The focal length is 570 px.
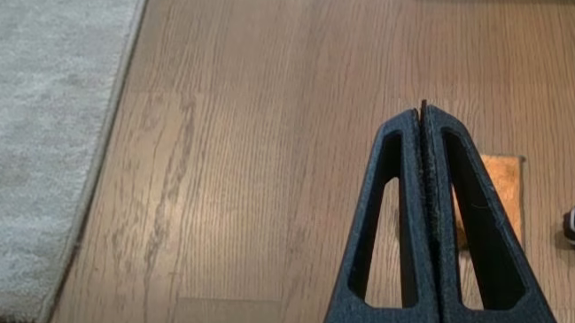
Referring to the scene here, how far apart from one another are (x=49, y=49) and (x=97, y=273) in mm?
373

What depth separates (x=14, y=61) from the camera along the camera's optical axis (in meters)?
0.923

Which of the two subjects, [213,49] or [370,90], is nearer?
[370,90]

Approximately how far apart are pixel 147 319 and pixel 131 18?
47.2 cm

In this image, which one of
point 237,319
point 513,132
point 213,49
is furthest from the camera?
point 213,49

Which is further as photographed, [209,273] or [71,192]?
[71,192]

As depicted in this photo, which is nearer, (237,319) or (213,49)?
(237,319)

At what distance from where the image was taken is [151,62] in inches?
35.44

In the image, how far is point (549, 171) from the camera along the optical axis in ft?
2.402

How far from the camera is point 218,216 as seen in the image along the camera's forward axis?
0.772 meters

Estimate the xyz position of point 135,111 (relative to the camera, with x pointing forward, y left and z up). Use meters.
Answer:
(0.864, 0.214, 0.075)

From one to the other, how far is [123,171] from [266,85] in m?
0.230

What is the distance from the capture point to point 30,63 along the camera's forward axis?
0.918 metres

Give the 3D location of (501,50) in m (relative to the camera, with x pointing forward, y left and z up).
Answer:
(0.831, -0.324, 0.170)

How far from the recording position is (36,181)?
82.2cm

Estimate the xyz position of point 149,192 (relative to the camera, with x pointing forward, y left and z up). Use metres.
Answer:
(0.801, 0.181, -0.039)

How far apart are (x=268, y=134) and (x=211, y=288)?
8.85 inches

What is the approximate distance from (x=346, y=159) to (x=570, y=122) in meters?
0.321

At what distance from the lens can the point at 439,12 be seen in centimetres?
87.8

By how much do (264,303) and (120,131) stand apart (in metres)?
0.330

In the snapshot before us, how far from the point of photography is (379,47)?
2.824ft

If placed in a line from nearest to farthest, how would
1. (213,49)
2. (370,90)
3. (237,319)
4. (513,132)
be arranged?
(237,319) < (513,132) < (370,90) < (213,49)

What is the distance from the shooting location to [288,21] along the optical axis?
906 millimetres
